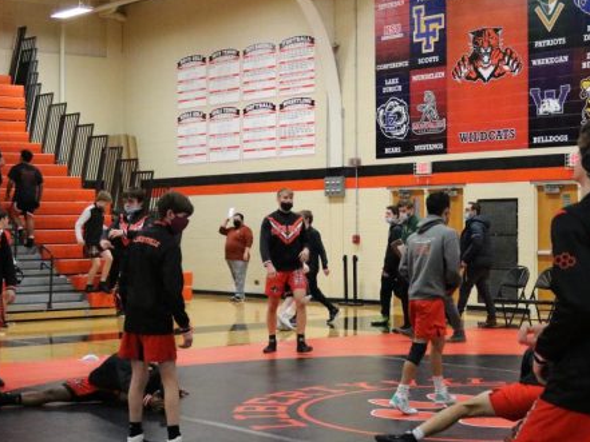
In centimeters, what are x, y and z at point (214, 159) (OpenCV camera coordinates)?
(-182, -139, 2372)

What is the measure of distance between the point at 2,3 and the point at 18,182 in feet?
29.1

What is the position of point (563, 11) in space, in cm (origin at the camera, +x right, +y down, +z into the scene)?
(436, -339, 1686)

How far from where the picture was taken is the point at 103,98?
26535 mm

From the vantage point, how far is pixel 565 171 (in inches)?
659

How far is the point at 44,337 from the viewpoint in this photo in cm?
1431

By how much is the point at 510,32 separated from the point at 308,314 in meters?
5.95

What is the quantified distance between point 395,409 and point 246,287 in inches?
579

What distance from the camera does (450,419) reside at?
6.03 metres

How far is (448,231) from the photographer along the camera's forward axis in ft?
26.8

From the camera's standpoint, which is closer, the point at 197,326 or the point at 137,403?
the point at 137,403

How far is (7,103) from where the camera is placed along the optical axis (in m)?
25.0

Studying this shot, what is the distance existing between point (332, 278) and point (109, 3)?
9778mm

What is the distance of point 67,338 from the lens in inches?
554

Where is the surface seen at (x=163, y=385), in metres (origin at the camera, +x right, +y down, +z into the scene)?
(-0.83, 1.05, 6.56)

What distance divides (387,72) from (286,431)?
13.2 m

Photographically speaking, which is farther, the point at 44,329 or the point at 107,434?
the point at 44,329

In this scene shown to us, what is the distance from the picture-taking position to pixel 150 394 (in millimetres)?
8367

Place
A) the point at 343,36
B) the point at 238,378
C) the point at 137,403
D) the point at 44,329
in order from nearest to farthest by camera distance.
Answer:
the point at 137,403 < the point at 238,378 < the point at 44,329 < the point at 343,36

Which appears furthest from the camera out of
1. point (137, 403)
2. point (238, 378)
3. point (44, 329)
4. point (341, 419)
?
point (44, 329)

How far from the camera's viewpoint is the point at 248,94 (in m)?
22.9

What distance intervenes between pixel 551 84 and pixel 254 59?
774 centimetres

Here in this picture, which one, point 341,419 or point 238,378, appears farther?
point 238,378
